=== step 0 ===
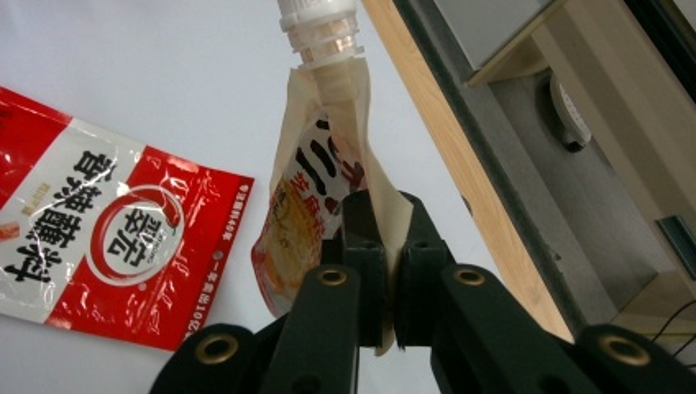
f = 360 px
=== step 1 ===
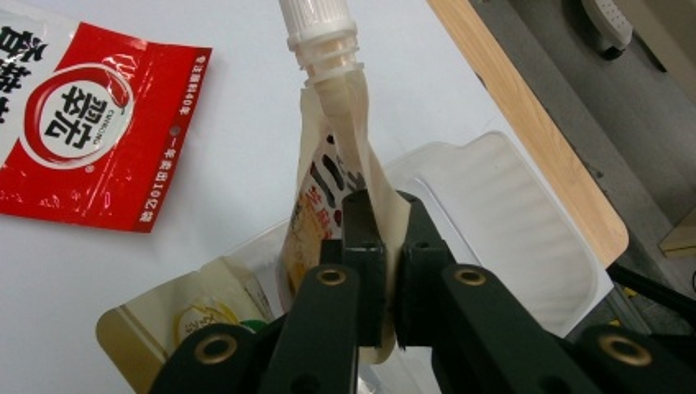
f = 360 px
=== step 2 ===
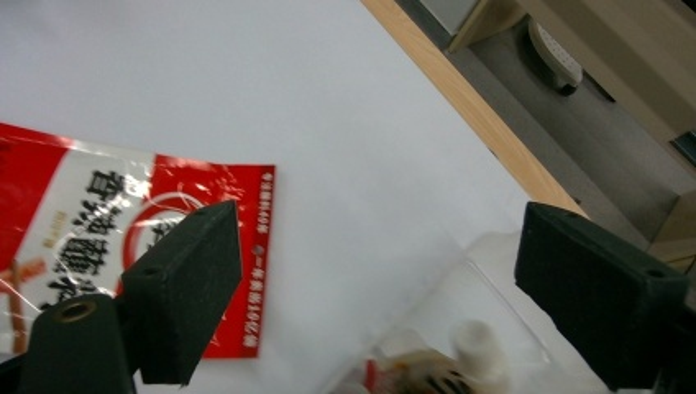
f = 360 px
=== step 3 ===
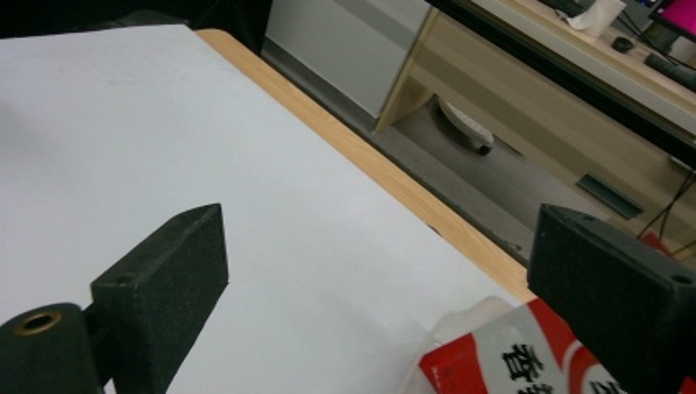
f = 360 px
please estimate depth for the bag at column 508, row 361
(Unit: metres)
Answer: ~0.260 metres
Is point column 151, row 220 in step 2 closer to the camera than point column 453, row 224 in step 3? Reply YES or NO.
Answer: YES
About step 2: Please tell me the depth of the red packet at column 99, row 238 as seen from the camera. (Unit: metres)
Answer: ~0.252 metres
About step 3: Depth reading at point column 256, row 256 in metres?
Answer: ~0.359 metres
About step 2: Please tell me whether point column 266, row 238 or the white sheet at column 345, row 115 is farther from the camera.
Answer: The white sheet at column 345, row 115
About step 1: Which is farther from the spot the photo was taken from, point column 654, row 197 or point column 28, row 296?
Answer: Point column 654, row 197
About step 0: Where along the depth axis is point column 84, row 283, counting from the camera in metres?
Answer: ~0.263 metres
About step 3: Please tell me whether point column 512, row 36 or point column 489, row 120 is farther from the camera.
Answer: Point column 489, row 120
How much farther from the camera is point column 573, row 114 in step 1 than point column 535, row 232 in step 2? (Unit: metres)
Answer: 1.275 metres
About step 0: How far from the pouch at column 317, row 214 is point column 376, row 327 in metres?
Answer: ~0.070 metres
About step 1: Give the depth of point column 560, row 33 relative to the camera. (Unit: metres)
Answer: ~1.502 metres
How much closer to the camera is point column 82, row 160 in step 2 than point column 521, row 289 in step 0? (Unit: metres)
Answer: 0.201 metres
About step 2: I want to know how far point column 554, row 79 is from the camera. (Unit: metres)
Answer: ~1.727 metres
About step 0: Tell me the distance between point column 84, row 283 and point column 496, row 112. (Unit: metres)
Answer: ~1.646 metres
